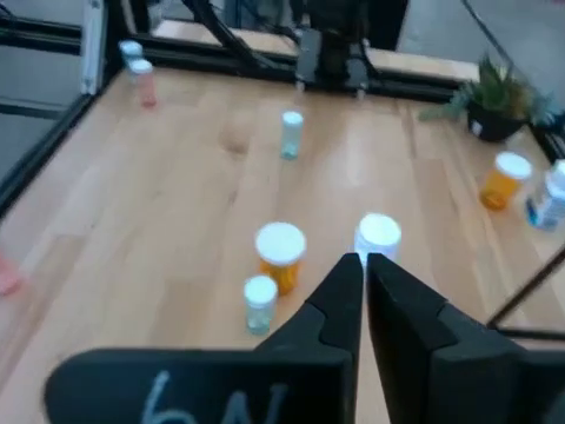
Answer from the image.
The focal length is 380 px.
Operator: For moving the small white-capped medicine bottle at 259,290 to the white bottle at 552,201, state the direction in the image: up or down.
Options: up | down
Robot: up
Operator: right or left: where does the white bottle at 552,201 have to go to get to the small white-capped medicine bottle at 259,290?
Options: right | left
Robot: left
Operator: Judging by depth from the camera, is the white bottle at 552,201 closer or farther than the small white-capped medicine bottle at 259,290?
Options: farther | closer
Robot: farther
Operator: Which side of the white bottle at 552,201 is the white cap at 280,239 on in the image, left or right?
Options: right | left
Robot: left
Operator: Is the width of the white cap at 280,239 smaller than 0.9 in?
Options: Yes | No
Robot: No
